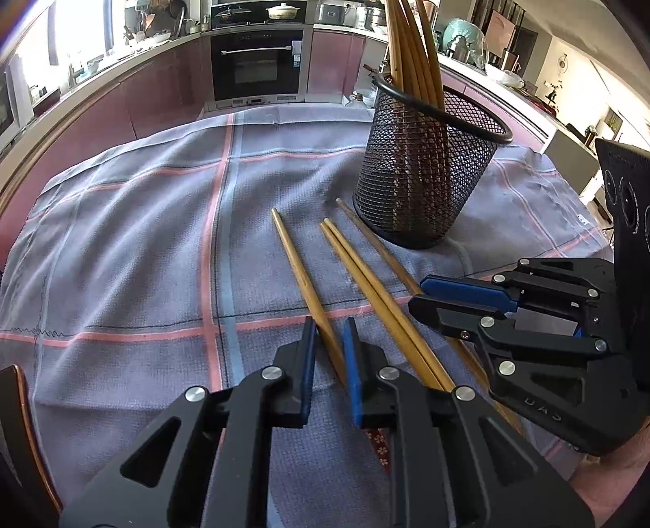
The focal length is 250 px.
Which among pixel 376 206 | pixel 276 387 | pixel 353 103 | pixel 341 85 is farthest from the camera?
pixel 341 85

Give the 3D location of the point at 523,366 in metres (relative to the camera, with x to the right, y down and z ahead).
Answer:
(0.077, 0.041, 0.069)

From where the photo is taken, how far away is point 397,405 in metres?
0.07

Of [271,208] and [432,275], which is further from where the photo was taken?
[271,208]

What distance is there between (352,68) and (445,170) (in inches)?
88.75

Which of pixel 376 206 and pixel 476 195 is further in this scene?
pixel 476 195

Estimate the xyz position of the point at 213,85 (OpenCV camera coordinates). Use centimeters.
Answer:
(-97.7, -152.1, 158.8)

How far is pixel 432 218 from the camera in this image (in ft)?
0.49

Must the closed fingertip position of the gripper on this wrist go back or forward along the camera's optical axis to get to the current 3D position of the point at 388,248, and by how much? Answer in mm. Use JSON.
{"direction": "forward", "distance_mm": 34}

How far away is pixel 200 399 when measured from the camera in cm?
6.4

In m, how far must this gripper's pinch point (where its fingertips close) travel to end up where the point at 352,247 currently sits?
0.06

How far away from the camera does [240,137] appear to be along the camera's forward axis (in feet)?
0.72

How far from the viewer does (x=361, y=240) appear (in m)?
0.17

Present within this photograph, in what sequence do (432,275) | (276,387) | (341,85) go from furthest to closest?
(341,85), (432,275), (276,387)

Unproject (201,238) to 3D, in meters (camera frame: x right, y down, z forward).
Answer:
(-0.081, -0.016, 0.147)

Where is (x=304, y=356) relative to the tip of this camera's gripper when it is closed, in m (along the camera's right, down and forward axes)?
(-0.009, 0.002, -0.037)

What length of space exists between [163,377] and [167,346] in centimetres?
1.7

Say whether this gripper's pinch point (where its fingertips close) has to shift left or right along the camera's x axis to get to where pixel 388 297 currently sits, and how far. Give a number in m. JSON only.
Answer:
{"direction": "right", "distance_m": 0.035}

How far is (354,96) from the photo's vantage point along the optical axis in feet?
4.77

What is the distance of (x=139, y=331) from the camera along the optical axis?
0.11m

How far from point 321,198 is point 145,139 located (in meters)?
0.23

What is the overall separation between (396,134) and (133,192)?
20.8 cm

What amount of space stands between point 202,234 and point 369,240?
11.1 cm

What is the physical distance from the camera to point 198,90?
1505mm

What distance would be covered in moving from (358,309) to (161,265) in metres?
0.12

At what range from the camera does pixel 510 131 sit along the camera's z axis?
10.3 cm

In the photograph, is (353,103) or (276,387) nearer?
(276,387)
